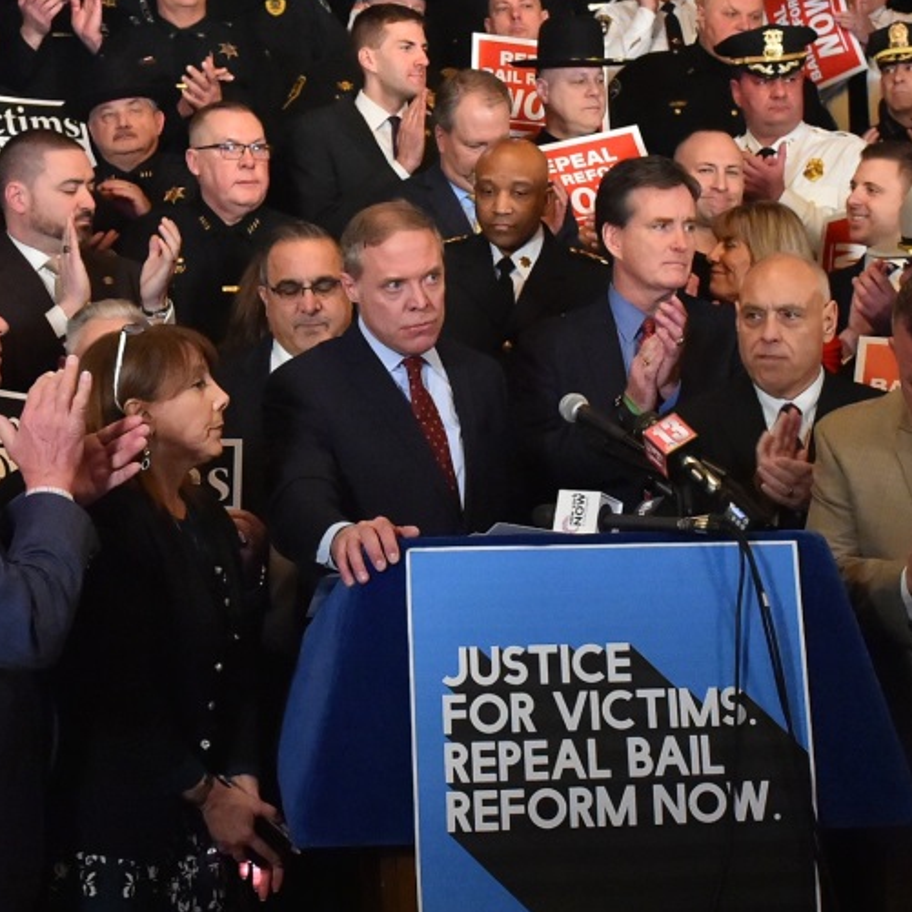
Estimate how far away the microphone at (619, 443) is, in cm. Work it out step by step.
Edge pixels: (560, 397), (669, 470)
Physical size across the view ~ 23.5 cm
Size in the image = sqrt((669 - 560)**2 + (470 - 397)**2) = 131 px
Focal length ~ 2230 px
Distance = focal length * physical size / size in the image = 2230 * 23.5 / 131 = 400.0 cm
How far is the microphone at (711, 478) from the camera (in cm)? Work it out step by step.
Edge pixels: (662, 415), (771, 526)
Physical size across the view ~ 28.3 cm
Size in the image = sqrt((771 - 662)**2 + (526 - 415)**2) = 156 px
Distance = focal length * physical size / size in the image = 2230 * 28.3 / 156 = 404.5 cm
